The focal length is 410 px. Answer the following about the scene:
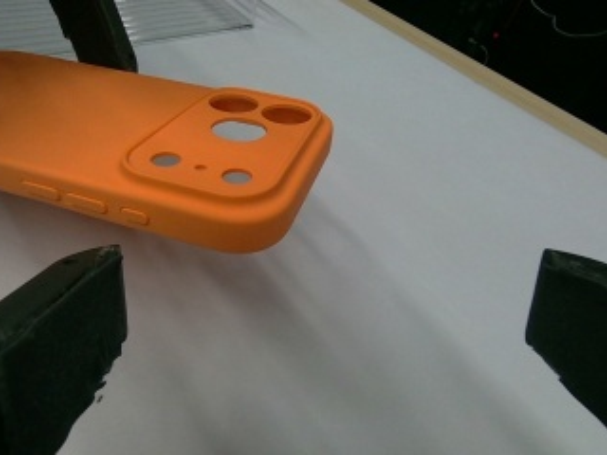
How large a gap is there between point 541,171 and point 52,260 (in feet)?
0.944

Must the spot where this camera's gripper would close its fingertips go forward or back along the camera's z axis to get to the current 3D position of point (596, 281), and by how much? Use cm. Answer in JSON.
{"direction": "back", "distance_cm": 4.2}

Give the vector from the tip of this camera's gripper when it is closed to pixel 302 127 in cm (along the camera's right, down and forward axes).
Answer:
(-0.4, -3.8, 1.6)

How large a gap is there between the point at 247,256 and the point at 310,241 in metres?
0.031

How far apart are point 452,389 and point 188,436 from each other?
9.8 cm

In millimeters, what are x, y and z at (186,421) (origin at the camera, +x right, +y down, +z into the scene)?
(-39, 64, 134)

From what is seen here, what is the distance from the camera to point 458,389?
0.525ft

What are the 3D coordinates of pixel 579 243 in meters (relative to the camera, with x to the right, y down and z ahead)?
(0.152, 0.009, 0.234)

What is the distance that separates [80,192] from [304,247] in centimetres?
11.1

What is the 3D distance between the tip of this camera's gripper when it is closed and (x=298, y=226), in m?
0.090

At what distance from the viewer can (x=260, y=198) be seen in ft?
0.331

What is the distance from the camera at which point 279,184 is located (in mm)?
105

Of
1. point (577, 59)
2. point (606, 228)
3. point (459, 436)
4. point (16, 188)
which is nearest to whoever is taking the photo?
point (16, 188)

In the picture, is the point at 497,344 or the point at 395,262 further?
the point at 395,262

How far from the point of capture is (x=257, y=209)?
10.0 cm

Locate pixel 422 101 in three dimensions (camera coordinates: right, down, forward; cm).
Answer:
(8.8, -9.5, 31.2)

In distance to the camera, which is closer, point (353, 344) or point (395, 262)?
point (353, 344)

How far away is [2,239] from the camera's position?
0.166 m

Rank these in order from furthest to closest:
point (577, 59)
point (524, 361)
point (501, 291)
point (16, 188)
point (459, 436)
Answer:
point (577, 59)
point (501, 291)
point (524, 361)
point (459, 436)
point (16, 188)

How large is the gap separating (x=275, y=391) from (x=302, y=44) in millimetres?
288

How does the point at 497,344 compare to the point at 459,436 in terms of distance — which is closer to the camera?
the point at 459,436

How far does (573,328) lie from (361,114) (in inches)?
9.02

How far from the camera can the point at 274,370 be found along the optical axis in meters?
0.151

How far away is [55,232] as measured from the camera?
0.173 meters

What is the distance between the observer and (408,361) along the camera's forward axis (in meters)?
0.164

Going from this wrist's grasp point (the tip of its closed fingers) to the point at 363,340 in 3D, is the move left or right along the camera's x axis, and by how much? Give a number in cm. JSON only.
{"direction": "right", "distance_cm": 2.0}

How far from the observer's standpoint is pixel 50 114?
123 millimetres
